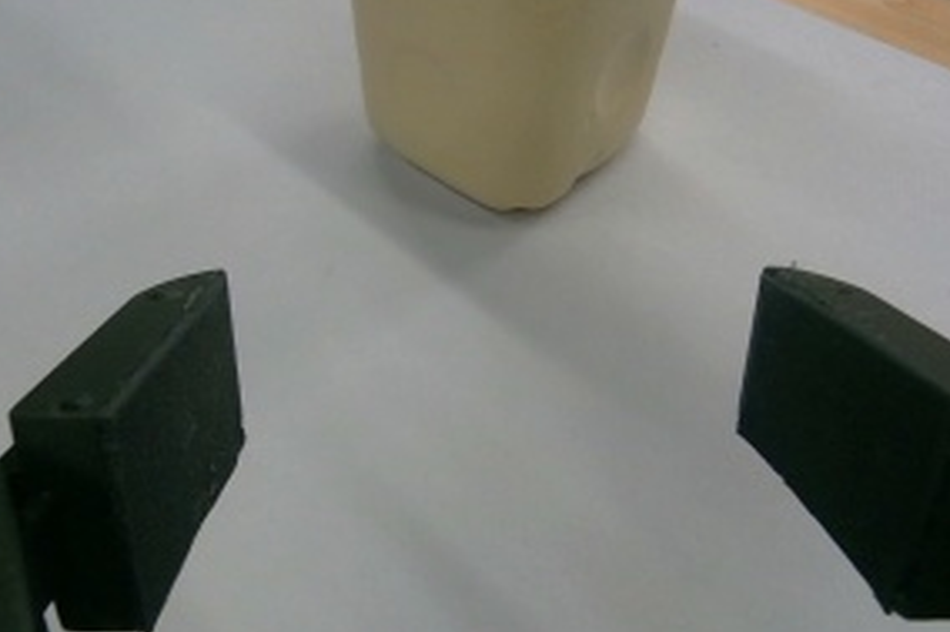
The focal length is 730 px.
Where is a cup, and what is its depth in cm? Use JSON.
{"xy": [510, 58], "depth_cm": 19.3}
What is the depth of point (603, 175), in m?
0.263
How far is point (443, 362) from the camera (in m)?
0.215
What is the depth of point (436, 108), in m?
0.223
